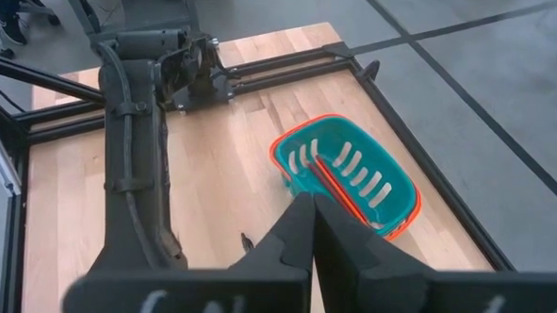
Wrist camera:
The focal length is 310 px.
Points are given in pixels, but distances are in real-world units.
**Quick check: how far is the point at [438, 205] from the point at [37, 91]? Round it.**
Close to 34 inches.

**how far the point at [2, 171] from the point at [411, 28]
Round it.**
I get 101 inches.

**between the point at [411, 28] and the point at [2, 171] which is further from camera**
The point at [411, 28] is the more distant one.

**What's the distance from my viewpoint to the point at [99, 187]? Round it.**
22 inches from the camera.

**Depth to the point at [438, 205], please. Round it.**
Estimated at 22 inches.

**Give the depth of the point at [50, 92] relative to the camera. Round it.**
Depth: 27 inches.

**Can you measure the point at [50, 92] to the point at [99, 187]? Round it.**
Around 11 inches, point to point.

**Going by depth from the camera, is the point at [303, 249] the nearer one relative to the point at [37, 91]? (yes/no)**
yes

